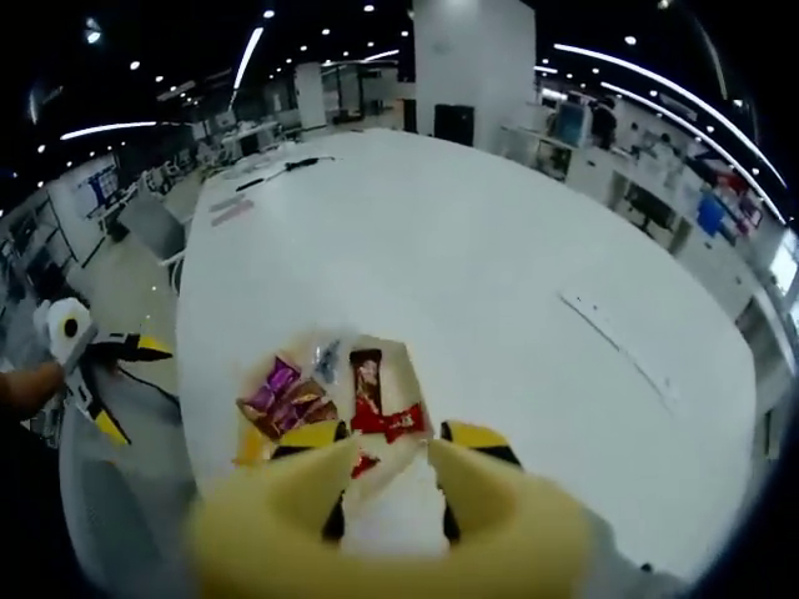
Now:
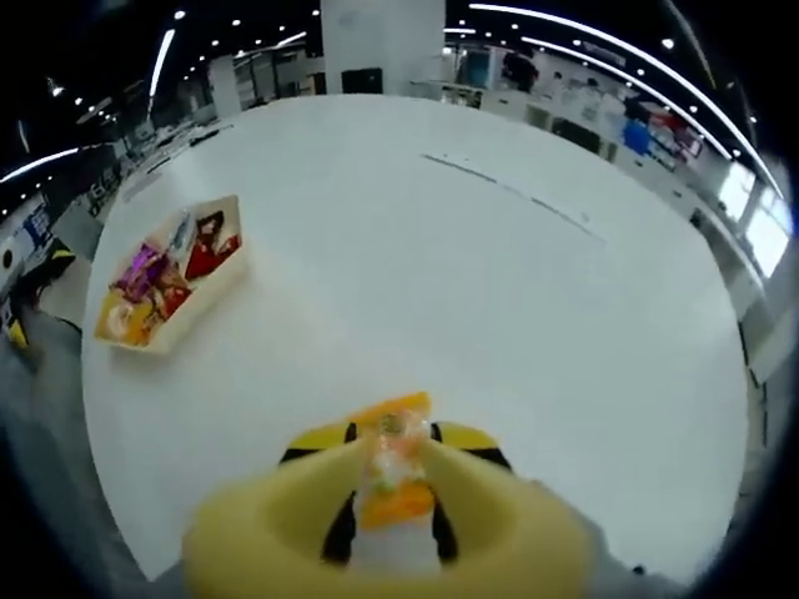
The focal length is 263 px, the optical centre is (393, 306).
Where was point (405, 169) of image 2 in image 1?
[545, 318]
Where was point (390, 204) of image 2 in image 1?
[538, 375]
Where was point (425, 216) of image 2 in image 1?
[563, 396]
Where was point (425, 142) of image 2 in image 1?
[555, 268]
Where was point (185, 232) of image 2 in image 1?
[336, 364]
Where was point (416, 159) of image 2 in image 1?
[552, 300]
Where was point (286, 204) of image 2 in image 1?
[444, 350]
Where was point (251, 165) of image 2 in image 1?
[381, 252]
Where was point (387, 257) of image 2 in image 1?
[536, 444]
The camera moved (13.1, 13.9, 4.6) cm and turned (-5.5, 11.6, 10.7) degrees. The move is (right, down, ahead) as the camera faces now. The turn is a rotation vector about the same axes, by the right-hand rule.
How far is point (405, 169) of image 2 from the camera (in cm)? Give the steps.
Same point in image 1: (545, 318)
Lens distortion: too large to triangulate
Depth by eye ≈ 32.9 cm
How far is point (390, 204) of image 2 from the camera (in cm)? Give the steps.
Same point in image 1: (538, 375)
Lens distortion: too large to triangulate
Depth by eye ≈ 27.0 cm
